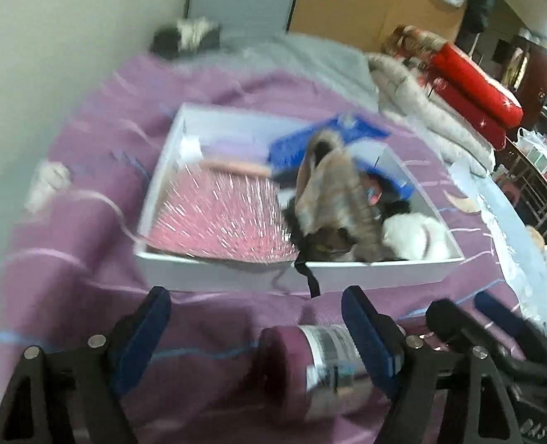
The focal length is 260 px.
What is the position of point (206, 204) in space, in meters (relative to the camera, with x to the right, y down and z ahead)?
(-0.040, -0.010, 0.148)

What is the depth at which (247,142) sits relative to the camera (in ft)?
0.907

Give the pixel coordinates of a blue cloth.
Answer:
[300,145]

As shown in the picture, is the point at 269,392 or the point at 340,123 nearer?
the point at 269,392

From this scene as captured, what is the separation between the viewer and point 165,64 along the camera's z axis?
34.2cm

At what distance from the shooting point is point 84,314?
100 millimetres

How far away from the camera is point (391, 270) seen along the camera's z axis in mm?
167

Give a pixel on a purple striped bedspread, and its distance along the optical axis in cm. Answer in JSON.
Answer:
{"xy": [101, 157], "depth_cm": 15.6}

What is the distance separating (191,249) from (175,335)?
50 millimetres

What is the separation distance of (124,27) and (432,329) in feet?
2.507

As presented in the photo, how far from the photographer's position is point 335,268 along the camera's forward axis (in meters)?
0.145

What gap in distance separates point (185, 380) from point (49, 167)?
17.9 cm

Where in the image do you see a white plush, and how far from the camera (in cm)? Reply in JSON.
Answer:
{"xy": [420, 236], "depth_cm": 19.6}

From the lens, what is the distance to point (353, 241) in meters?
0.124

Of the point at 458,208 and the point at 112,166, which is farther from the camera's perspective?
the point at 458,208

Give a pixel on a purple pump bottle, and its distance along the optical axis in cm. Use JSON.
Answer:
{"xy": [321, 368], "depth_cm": 10.2}

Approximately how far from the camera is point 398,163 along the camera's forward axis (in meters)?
0.292

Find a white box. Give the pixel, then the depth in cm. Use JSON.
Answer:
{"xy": [383, 271], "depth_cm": 16.4}

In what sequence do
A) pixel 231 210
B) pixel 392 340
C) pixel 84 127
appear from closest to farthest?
pixel 392 340 → pixel 231 210 → pixel 84 127

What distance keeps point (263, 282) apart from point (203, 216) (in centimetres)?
5.1

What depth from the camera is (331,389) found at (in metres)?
0.096

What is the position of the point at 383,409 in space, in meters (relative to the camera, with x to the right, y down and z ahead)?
(0.073, 0.119, 0.118)
